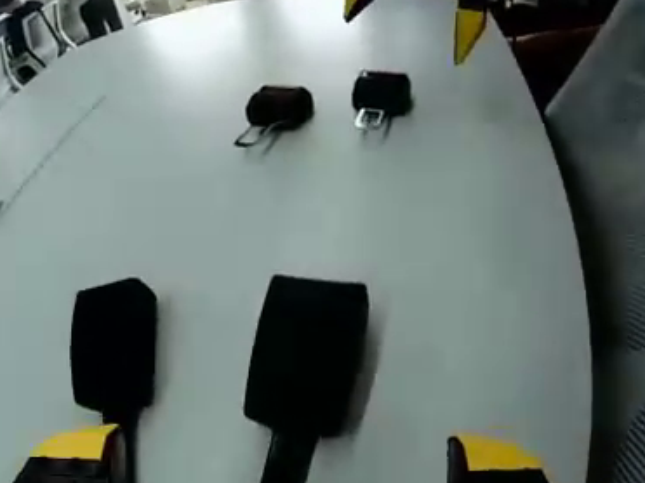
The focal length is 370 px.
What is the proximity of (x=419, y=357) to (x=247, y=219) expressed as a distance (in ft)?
0.481

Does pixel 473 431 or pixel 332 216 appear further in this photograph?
pixel 332 216

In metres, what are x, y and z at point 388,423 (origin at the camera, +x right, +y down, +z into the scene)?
(0.034, 0.088, 0.163)

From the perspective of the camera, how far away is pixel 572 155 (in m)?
0.266

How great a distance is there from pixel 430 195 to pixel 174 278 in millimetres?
183

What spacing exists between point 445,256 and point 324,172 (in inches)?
4.35

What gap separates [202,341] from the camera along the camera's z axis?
0.200 meters

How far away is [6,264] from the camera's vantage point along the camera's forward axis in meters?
0.260

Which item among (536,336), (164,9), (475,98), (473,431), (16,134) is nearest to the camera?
(473,431)

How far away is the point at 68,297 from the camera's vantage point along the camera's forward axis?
228mm

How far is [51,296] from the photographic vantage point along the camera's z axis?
0.756 ft

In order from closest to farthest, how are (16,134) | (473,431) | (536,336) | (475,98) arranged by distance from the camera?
(473,431)
(536,336)
(475,98)
(16,134)

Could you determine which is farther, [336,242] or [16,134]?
[16,134]

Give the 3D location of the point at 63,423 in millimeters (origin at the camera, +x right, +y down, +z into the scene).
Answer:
(-160, 114, 169)

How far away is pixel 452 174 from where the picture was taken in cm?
26.1

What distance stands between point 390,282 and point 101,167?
30.6cm

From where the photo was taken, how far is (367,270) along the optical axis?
219mm

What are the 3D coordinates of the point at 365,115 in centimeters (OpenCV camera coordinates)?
(4.0, -11.2, 31.4)

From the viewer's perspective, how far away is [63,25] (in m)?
2.195

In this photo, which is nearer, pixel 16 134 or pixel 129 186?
pixel 129 186

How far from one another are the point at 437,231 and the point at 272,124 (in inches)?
6.66

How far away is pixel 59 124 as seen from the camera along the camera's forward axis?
42.7 centimetres

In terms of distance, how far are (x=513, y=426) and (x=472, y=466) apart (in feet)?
0.316
